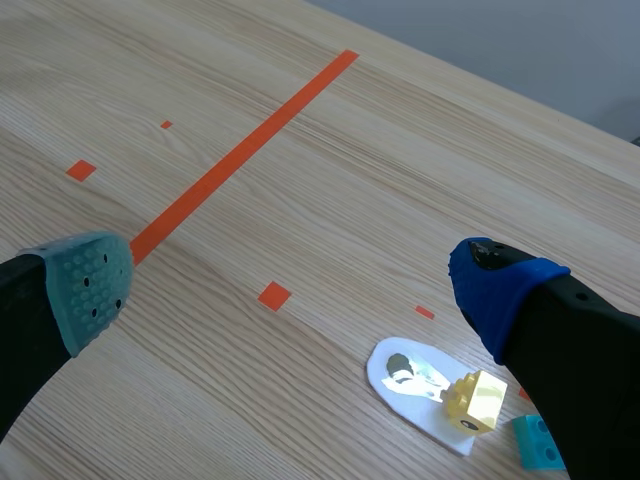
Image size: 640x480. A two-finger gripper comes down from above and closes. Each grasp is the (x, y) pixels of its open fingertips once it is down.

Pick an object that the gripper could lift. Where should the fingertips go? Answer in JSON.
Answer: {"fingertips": [[418, 384], [509, 440]]}

